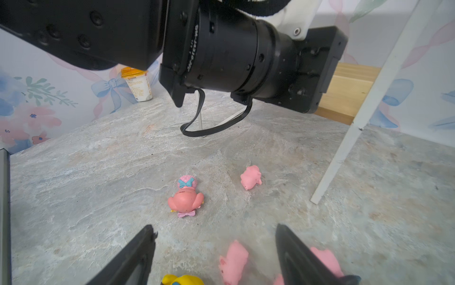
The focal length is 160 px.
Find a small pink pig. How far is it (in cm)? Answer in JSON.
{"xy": [233, 263], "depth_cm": 19.4}
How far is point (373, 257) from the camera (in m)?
0.215
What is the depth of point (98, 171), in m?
0.363
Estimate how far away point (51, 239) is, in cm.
25.5
